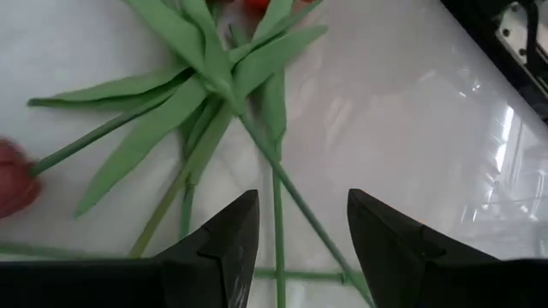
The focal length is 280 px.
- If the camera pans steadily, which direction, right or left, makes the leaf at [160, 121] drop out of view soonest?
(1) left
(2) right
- 2
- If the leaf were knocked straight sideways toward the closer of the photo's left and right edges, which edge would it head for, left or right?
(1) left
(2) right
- 1
